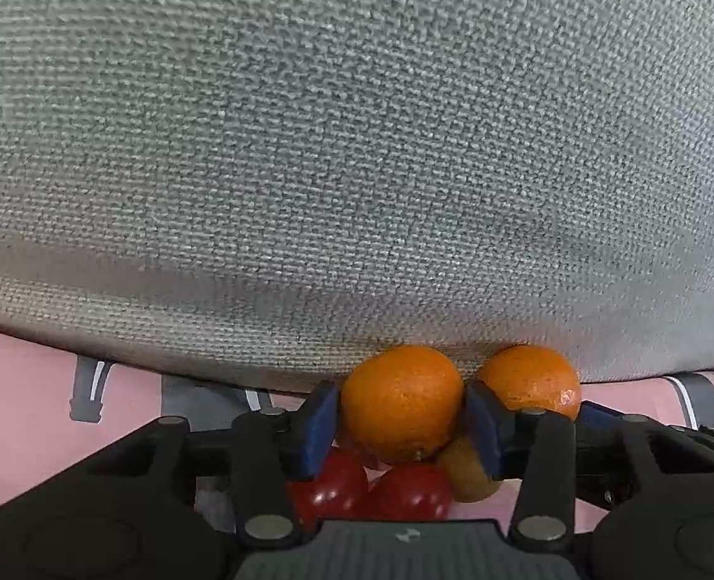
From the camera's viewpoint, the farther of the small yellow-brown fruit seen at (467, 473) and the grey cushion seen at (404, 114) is the small yellow-brown fruit.
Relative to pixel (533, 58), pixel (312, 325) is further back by 5.2 cm.
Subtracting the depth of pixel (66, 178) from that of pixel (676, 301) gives 6.7 cm.
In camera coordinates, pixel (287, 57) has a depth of 8.4 cm.
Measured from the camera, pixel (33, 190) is 9.4 cm away.
